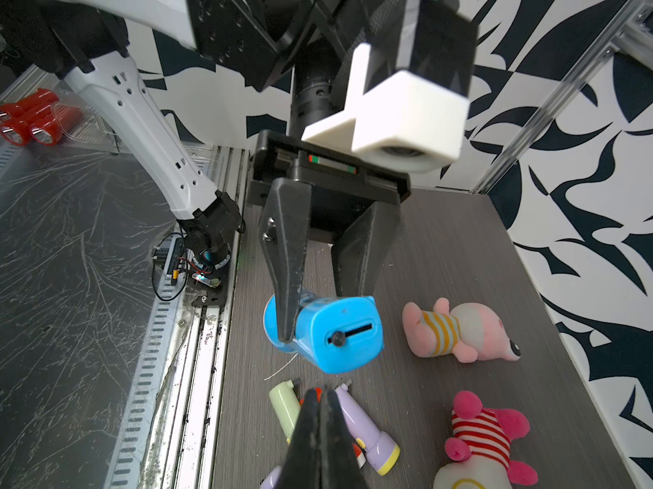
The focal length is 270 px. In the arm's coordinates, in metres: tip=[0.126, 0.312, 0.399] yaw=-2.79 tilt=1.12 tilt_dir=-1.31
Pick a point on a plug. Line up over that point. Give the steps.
Plug: pixel (336, 337)
Spot straight below the gripper: (277, 453)
Gap right in the image ≈ 0.006 m
Gap up in the image ≈ 0.027 m
Image right, in the arm's axes = (cos(yaw), sin(yaw)) = (cos(-2.79), sin(-2.79)) = (-0.939, -0.344)
Image up, in the arm's axes = (-sin(yaw), cos(yaw)) = (0.344, -0.939)
Move = gap right × image right + gap up × image up = 0.006 × (-0.939, -0.344) + 0.027 × (0.344, -0.939) = (0.004, -0.027) m
Target = tip + move = (0.126, 0.312) + (0.004, -0.027) = (0.130, 0.285) m
Length of the move = √(0.004² + (-0.027)²) = 0.027 m
Lined up before moving (within 0.02 m)? 0.027 ≥ 0.02, so no
